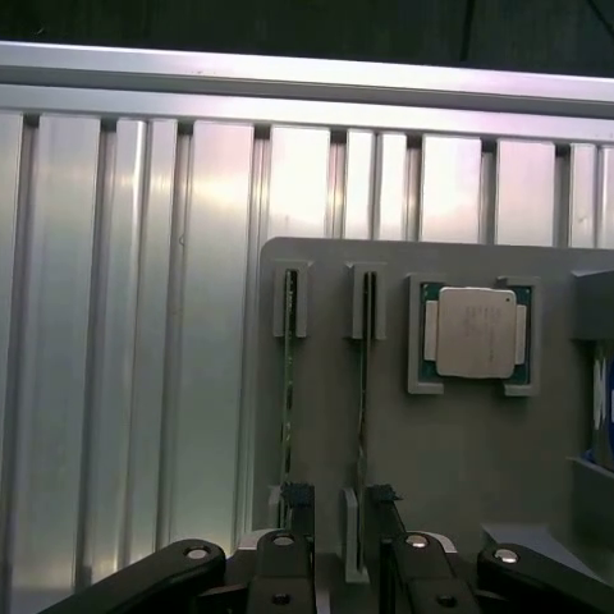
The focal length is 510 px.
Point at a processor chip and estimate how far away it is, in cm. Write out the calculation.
Position in the image: (476, 344)
Edge pixels: (474, 378), (477, 288)
Span in the image = √((477 − 474)² + (378 − 288)²) = 90 px
Physical span ≈ 4.3 cm
Distance = focal length × physical span / span in the image = 510 × 4.3 / 90 = 24.4 cm
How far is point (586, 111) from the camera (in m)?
0.271
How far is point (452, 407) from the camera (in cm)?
25.1
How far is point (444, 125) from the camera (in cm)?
26.5
